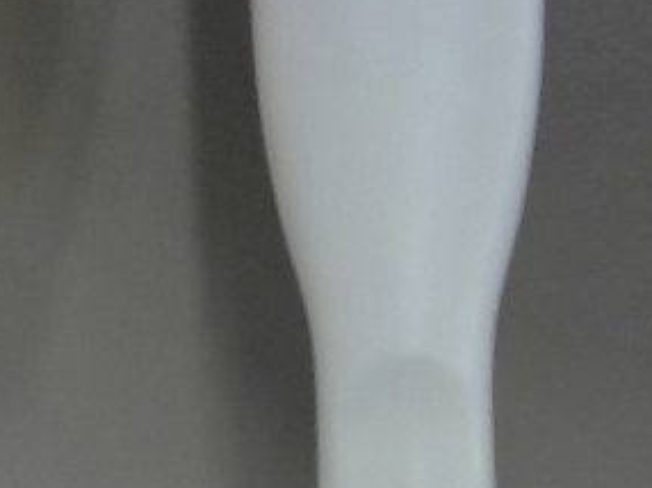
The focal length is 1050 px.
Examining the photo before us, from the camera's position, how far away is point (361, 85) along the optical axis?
14.3cm

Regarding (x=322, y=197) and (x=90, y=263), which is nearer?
(x=322, y=197)

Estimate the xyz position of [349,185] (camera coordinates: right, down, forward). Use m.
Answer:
(0.003, -0.008, 0.142)

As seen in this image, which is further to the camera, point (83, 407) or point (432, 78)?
point (83, 407)

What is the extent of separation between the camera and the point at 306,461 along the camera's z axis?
218 mm

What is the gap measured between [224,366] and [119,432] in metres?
0.03

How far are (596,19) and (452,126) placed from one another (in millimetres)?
75

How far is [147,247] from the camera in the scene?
8.50 inches

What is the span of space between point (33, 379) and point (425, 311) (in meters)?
0.11

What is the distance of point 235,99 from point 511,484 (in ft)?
0.32

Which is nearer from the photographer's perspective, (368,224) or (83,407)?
(368,224)

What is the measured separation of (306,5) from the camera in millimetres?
147

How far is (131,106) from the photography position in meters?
0.21

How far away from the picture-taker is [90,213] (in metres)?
0.22

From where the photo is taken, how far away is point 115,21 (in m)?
0.21

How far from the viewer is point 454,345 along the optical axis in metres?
0.14

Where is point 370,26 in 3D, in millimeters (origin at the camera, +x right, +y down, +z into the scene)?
(6, -29, 143)

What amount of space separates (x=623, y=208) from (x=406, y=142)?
0.08m

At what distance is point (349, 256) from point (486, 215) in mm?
19

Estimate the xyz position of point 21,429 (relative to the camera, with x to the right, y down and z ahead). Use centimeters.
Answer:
(-6.5, 4.0, 22.2)

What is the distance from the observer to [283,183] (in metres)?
0.15
